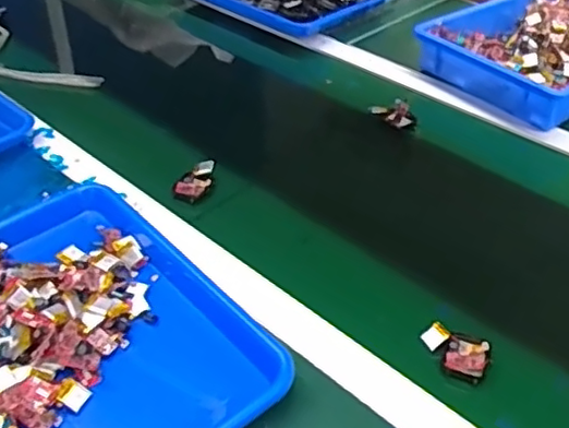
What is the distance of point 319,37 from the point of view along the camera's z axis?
981mm

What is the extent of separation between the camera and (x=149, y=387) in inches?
21.30

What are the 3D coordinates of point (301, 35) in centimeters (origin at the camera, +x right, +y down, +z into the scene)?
(2.5, -26.3, 96.9)

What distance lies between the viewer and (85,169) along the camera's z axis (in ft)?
2.555

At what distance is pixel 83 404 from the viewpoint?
527mm

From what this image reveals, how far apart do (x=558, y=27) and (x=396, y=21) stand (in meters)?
0.274

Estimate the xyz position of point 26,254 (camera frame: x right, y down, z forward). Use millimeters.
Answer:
(-249, 38, 657)

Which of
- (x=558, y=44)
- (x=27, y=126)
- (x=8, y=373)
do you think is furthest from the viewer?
(x=558, y=44)

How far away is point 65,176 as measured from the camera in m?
0.767

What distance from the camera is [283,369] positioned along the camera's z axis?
52.2cm

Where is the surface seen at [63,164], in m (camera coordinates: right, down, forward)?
(-0.252, -0.058, 0.770)

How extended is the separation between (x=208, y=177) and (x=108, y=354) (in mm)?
245

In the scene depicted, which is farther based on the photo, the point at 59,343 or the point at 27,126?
the point at 27,126

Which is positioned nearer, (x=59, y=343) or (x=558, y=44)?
(x=59, y=343)

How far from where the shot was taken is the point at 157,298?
1.987 ft

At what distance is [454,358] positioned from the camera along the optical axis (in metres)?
0.557

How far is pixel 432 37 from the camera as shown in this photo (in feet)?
2.906

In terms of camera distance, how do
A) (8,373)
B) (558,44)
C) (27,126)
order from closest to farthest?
(8,373)
(27,126)
(558,44)

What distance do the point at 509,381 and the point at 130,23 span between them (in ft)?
3.448

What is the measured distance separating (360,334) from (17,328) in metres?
0.288

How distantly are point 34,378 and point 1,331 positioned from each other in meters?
0.059

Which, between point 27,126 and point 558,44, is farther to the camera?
point 558,44

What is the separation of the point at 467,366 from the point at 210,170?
0.346 m
